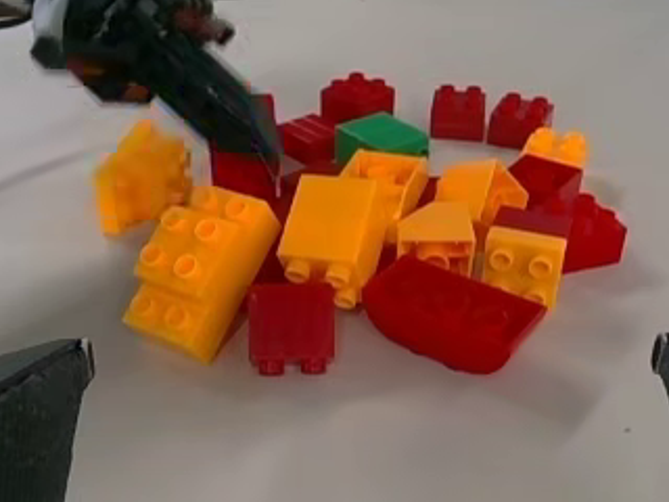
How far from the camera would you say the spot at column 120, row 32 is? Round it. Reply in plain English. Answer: Measured from the camera, the spot at column 120, row 32 is 34 cm away.
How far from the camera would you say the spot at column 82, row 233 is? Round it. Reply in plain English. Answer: Measured from the camera, the spot at column 82, row 233 is 39 cm away.
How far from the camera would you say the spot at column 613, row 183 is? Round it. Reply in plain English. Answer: Measured from the camera, the spot at column 613, row 183 is 44 cm away.
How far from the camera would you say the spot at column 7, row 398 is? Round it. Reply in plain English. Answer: Measured from the camera, the spot at column 7, row 398 is 8 cm away.
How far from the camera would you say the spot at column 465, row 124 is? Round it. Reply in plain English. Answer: Measured from the camera, the spot at column 465, row 124 is 48 cm away.
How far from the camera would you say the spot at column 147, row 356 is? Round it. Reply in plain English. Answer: Measured from the camera, the spot at column 147, row 356 is 31 cm away.
